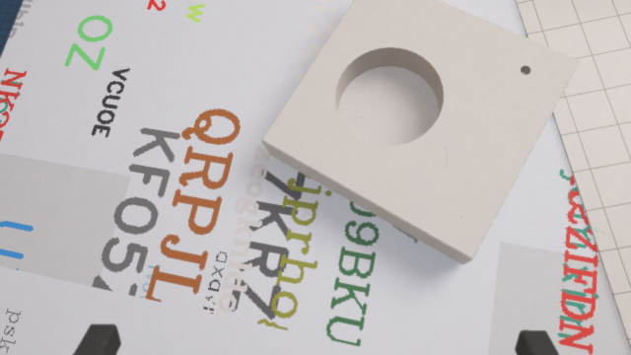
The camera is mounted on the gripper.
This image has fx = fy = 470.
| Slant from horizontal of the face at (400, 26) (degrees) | 0 degrees |
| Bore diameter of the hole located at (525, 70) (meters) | 0.004 m |
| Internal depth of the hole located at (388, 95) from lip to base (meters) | 0.016 m |
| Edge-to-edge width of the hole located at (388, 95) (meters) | 0.043 m |
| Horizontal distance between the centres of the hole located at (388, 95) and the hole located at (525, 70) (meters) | 0.054 m |
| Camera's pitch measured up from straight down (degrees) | 17 degrees |
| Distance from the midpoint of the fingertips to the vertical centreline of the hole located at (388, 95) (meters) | 0.093 m |
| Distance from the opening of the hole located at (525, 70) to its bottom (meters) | 0.005 m |
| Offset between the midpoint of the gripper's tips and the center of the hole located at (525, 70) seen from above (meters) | 0.124 m |
